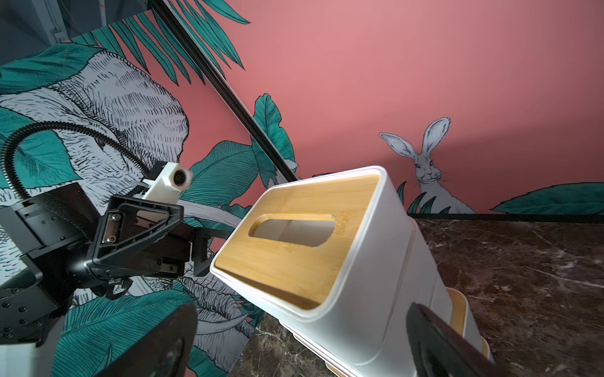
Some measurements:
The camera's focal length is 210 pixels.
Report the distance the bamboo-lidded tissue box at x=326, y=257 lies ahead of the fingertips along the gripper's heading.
4.8 cm
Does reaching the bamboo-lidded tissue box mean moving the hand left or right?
right
